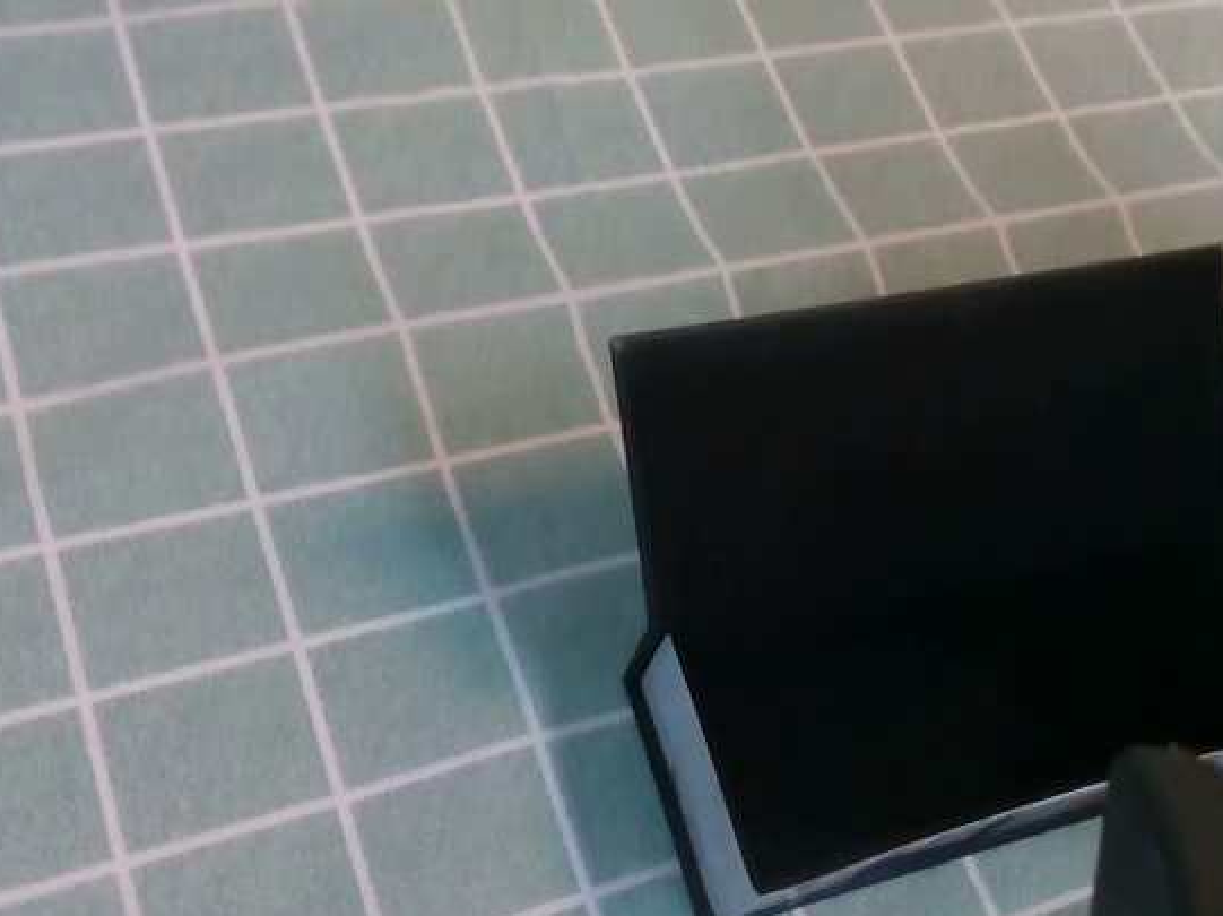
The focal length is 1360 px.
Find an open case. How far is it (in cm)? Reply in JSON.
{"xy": [955, 546], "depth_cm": 32.8}
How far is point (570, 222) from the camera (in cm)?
41.2
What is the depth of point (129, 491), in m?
0.35
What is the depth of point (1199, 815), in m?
0.10
